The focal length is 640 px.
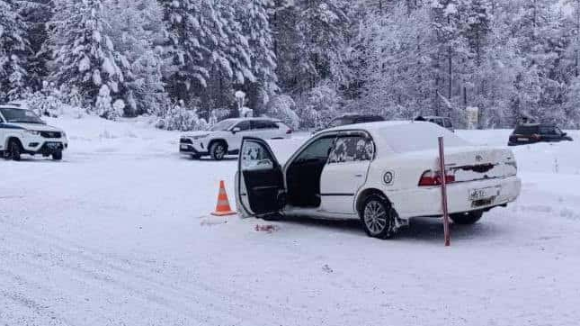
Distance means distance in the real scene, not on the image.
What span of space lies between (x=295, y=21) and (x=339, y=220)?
49.9 m

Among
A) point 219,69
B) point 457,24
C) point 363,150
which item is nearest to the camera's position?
point 363,150

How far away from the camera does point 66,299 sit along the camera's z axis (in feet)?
20.1

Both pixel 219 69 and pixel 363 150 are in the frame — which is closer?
pixel 363 150

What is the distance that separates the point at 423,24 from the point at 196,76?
21.6 meters

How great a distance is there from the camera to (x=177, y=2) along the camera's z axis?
49.2 m

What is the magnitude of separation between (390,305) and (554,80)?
65.8m

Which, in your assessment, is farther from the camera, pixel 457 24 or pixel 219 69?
pixel 457 24

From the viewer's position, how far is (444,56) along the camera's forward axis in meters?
60.0

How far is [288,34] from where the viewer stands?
59059 millimetres

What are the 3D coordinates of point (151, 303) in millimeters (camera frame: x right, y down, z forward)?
(-1269, 1285, 5974)

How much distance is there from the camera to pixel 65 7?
46.2 meters

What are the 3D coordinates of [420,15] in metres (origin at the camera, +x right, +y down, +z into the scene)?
(12.00, -13.53, 58.57)

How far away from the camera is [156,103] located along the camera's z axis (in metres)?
46.2

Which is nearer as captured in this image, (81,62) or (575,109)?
(81,62)

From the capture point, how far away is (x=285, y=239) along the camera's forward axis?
9034mm

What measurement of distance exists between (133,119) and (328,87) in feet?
64.6

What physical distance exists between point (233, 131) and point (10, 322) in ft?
69.0

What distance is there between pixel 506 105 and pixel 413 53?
38.4 ft

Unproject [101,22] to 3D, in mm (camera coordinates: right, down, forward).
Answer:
(-12363, -9178, 43051)

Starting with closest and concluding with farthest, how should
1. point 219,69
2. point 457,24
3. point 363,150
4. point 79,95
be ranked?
point 363,150 → point 79,95 → point 219,69 → point 457,24

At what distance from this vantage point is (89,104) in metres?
41.9

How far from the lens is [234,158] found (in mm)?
27017
